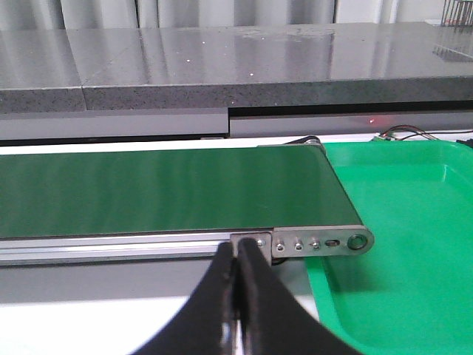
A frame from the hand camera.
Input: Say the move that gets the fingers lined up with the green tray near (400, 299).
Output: 0.135 meters right, 0.140 meters down.
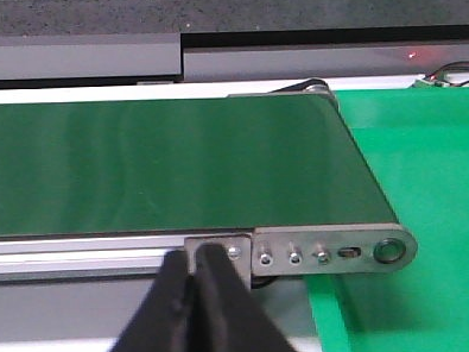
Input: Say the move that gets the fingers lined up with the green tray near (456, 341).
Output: 0.135 meters right, 0.139 meters down.
